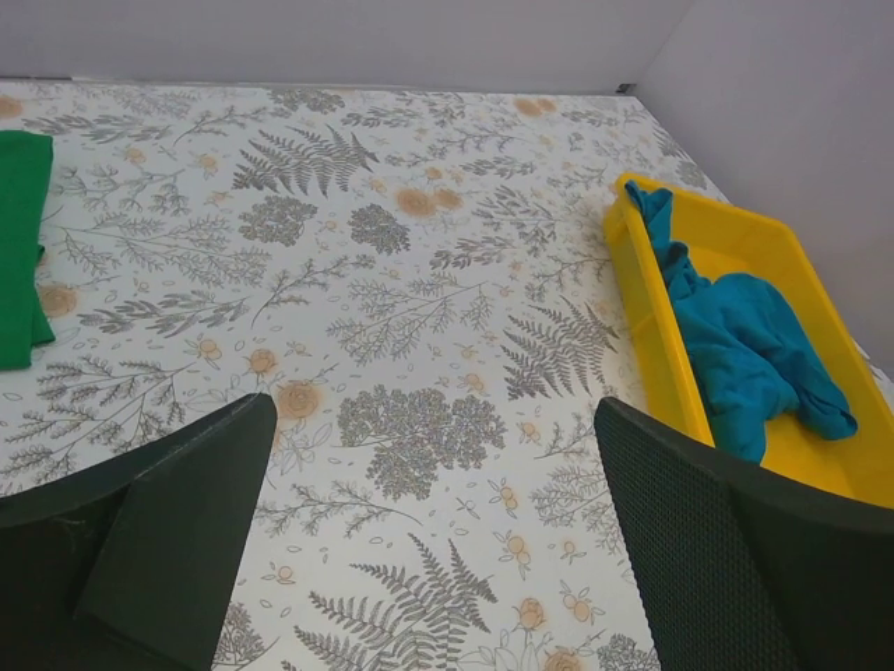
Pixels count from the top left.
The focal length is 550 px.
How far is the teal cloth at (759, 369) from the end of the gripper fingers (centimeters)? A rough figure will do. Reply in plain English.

Distance is 42cm.

